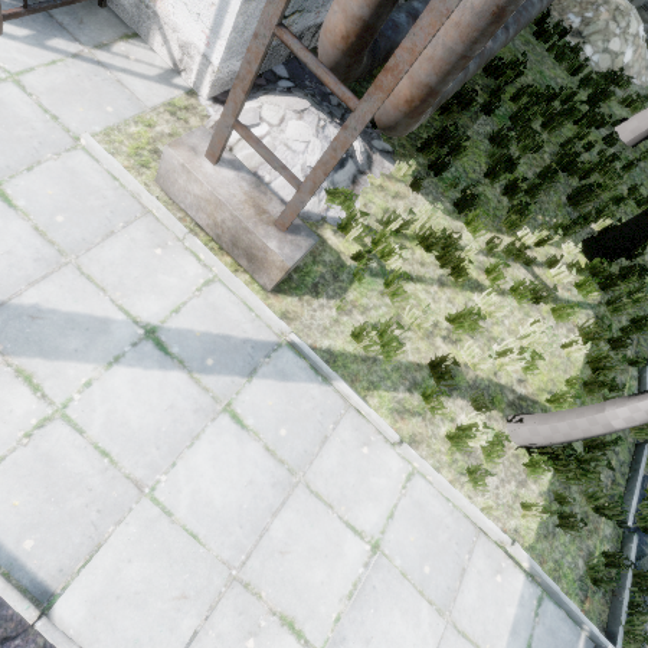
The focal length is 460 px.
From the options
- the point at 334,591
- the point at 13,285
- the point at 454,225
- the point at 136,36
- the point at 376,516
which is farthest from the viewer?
the point at 454,225

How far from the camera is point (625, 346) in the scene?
306 inches

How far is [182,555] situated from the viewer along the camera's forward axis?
370cm

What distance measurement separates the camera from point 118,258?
440cm

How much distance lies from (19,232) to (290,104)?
3.51m

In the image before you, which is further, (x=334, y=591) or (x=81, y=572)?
(x=334, y=591)

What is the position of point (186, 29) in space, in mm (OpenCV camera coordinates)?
(-1638, -3491, 5246)

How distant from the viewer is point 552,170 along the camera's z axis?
29.8ft

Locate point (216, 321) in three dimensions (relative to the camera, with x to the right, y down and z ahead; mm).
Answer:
(-1112, -27, 4663)

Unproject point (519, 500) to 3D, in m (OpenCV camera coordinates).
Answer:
(2.30, 2.09, 5.73)

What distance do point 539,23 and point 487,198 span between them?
26.1 feet

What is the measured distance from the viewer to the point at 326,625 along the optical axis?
4089mm

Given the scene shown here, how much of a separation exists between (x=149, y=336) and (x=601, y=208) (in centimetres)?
928

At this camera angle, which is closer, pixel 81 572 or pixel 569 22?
pixel 81 572

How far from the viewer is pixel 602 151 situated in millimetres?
10884

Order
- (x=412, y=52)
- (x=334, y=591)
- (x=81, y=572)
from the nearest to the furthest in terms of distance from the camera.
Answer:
1. (x=412, y=52)
2. (x=81, y=572)
3. (x=334, y=591)

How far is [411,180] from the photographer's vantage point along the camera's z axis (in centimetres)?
721

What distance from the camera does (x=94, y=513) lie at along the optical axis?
3530 mm

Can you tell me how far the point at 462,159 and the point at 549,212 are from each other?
2.07 meters

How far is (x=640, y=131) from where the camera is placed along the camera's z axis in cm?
1193

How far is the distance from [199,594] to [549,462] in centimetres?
426

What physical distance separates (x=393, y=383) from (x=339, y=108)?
4.35 metres

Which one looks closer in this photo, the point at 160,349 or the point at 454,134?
the point at 160,349
